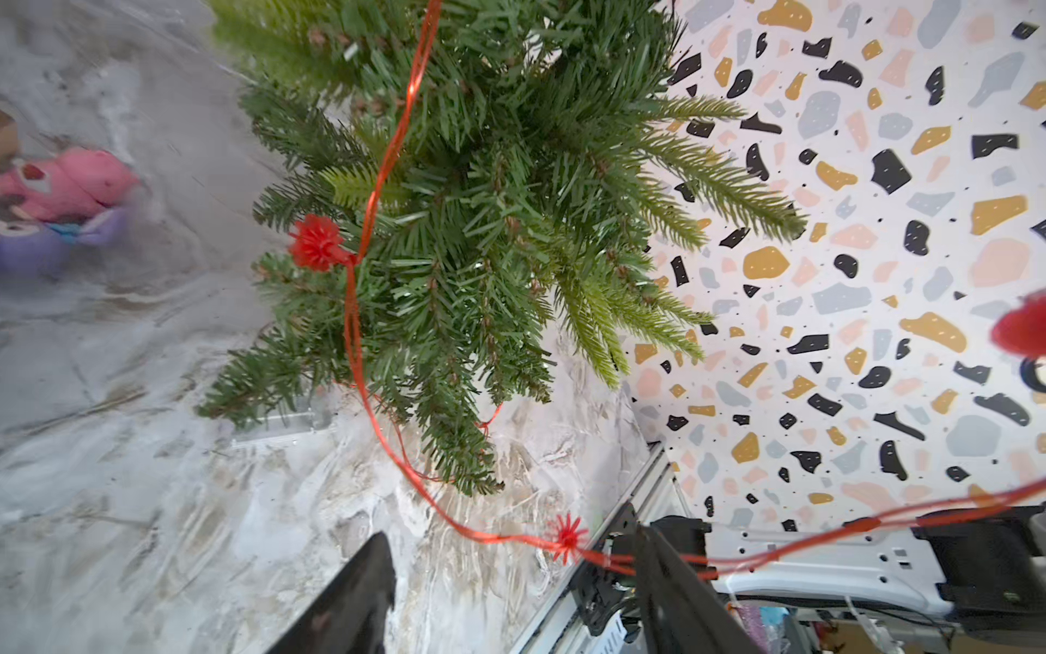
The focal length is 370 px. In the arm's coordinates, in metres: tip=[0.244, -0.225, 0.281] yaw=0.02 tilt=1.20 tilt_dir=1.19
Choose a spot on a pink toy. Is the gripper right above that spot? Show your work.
Pink toy: pixel (85, 187)
Where the gripper would land: (246, 572)
Error right in the picture ~ -0.169 m
Error up in the picture ~ 0.204 m
Picture right, in the arm's axes = (cos(yaw), sin(yaw)) = (cos(0.02), sin(0.02)) = (1.000, 0.020)
Picture up, in the arm's axes = (-sin(yaw), cos(yaw)) = (-0.020, 1.000)
Move = error right * picture right + error up * picture up = -0.169 * (1.000, 0.020) + 0.204 * (-0.020, 1.000) = (-0.173, 0.201) m
New position = tip + move = (0.244, -0.225) + (-0.173, 0.201) = (0.071, -0.024) m
Length of the move = sqrt((-0.173)**2 + 0.201**2) = 0.265 m
Lined up (within 0.02 m)? 0.265 >= 0.02, so no
